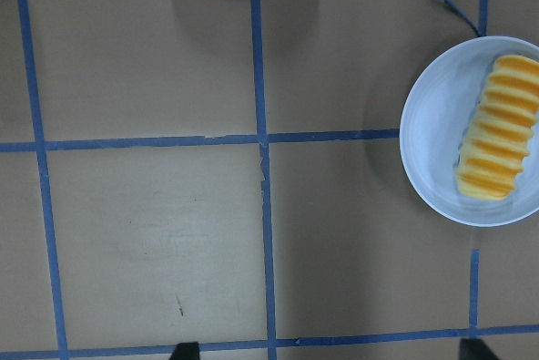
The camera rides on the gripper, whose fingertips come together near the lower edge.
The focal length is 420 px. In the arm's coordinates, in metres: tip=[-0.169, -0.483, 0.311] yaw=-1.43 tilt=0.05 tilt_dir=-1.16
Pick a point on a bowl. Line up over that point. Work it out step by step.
Bowl: at (442, 100)
Going straight down, the gripper lands at: (292, 221)
Error right in the image ≈ 0.167 m
Error up in the image ≈ 0.130 m
Image right, in the arm's axes = (cos(yaw), sin(yaw)) = (cos(-1.43), sin(-1.43)) = (0.140, -0.990)
Image up, in the arm's axes = (-sin(yaw), cos(yaw)) = (0.990, 0.140)
Move = error right * image right + error up * image up = 0.167 * (0.140, -0.990) + 0.130 * (0.990, 0.140) = (0.152, -0.147) m
Target = tip + move = (-0.169, -0.483) + (0.152, -0.147) = (-0.017, -0.630) m
Distance to move = sqrt(0.152^2 + (-0.147)^2) = 0.211 m
Lined up before moving (within 0.02 m)? 0.211 >= 0.02, so no
